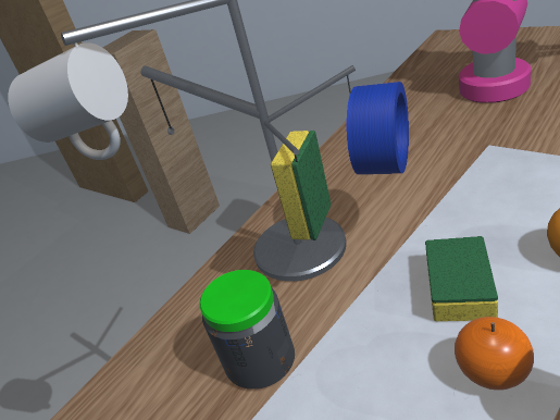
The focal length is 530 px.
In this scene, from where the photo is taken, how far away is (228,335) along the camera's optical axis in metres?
0.49

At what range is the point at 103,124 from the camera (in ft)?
1.60

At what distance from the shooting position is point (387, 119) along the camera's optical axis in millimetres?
544

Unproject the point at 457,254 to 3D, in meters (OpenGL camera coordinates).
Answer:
(0.188, -0.047, -0.586)

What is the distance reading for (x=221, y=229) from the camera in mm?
2407

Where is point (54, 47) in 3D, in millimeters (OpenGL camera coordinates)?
(-1020, 737, -2307)

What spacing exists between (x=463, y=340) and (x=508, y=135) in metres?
0.43

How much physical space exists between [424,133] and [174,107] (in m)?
1.54

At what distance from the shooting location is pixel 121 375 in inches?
23.37

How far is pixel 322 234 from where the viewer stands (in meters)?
0.70

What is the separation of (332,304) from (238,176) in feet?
7.11

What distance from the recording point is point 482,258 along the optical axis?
573mm

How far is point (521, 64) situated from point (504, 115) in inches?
4.36

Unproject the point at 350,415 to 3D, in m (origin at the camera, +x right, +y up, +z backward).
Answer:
(0.064, -0.190, -0.497)

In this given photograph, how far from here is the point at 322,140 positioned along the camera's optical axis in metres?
2.84

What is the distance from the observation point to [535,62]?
967 mm

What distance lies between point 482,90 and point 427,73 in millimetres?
173
